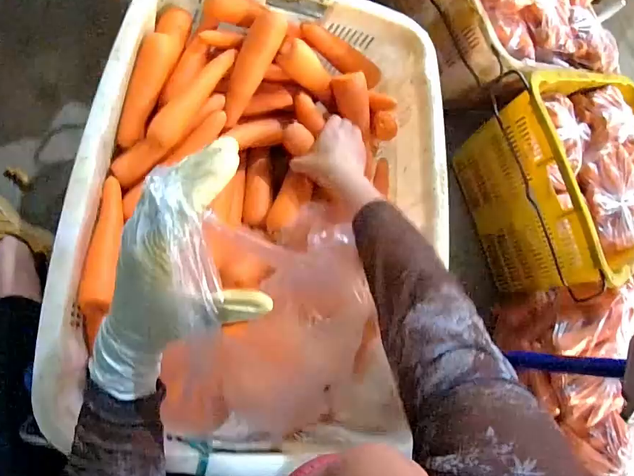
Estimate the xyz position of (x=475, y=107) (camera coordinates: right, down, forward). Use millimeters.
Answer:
(364, -288, 931)

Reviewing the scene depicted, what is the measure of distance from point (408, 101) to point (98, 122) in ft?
1.572

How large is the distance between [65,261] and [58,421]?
0.167m

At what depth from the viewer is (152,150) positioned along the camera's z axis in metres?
0.554

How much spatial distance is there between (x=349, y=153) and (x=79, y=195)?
0.364 metres

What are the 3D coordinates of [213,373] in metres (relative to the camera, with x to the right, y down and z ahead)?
(-0.102, 0.137, 0.425)

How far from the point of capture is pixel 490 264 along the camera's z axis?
1.033 m

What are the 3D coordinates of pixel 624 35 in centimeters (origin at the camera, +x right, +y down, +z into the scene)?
(180.6, -112.4, 190.5)

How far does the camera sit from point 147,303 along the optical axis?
0.274 m

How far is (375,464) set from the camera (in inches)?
3.71

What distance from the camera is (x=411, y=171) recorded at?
66.5 cm

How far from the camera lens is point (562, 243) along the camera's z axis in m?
0.813

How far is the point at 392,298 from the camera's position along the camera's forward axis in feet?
1.462

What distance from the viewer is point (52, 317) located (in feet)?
1.241

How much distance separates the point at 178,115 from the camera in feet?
1.841
